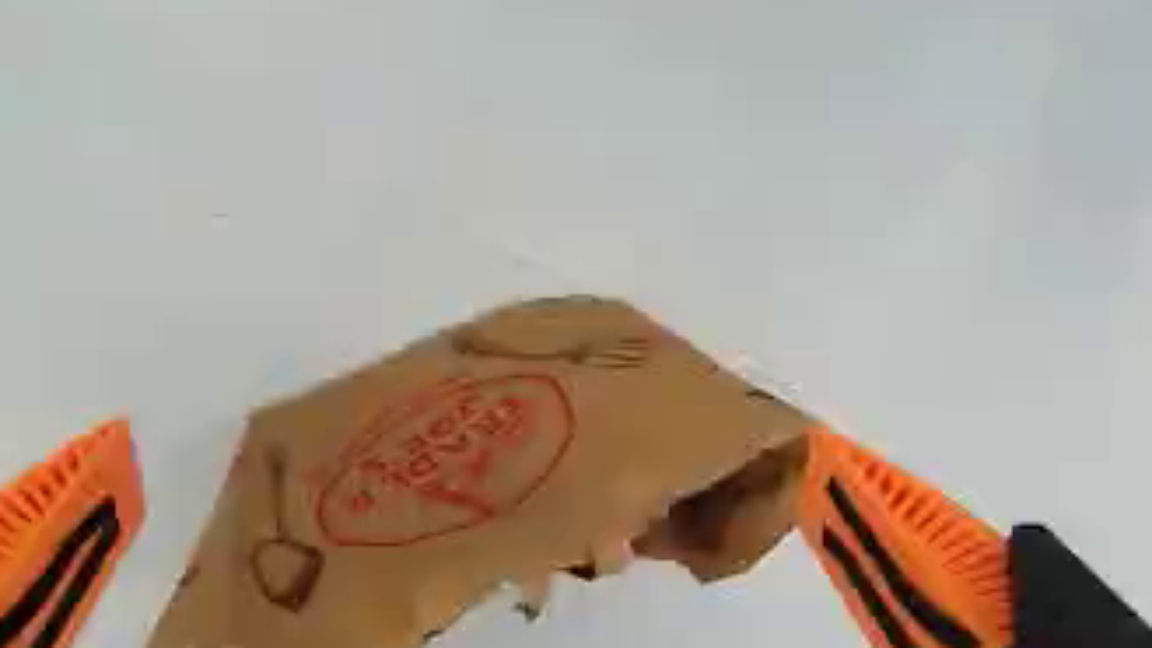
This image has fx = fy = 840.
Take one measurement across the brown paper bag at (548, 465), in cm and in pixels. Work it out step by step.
Real span ~ 32.7 cm
Opposite edges: (172, 596), (758, 392)
Apparent span = sqrt((758 - 172)**2 + (596 - 392)**2) = 620 px
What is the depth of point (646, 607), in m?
0.692
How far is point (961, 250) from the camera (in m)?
0.727
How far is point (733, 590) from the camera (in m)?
0.694
